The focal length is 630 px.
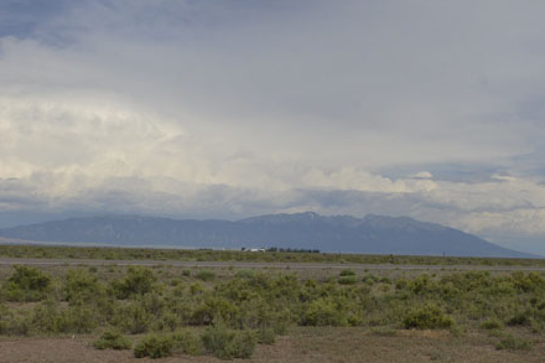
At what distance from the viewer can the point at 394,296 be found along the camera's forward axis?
32.7 meters

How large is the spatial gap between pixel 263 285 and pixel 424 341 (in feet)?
59.1

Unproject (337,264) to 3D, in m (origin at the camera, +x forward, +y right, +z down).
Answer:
(78.17, 8.21, 10.19)

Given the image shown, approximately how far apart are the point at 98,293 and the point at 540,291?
78.6ft

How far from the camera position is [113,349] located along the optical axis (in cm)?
1853

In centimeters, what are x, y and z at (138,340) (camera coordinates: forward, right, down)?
(1992, -400, 479)

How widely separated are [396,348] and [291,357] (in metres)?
3.31

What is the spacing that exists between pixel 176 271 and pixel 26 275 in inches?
723

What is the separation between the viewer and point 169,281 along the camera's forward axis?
4360 centimetres

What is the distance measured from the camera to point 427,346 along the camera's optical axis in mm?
18952

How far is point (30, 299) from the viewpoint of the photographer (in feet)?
108

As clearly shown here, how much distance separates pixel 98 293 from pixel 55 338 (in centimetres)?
1067

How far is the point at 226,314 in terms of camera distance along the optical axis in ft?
76.7

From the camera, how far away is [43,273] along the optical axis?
126 ft

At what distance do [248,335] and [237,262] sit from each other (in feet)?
204

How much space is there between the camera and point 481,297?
3237 cm

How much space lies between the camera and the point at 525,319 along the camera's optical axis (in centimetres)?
2447

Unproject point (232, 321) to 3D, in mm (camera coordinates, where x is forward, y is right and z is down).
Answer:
(22720, -1332, 4896)
